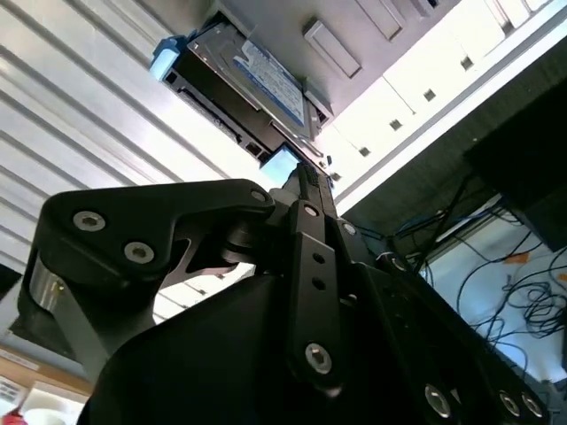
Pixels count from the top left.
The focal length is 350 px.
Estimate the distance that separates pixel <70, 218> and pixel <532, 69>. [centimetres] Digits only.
134.9
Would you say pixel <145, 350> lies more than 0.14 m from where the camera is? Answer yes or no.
no
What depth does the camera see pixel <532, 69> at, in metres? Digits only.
1.063
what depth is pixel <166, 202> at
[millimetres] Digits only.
94
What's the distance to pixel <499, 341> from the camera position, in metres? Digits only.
1.599
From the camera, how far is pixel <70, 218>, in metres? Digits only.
0.075
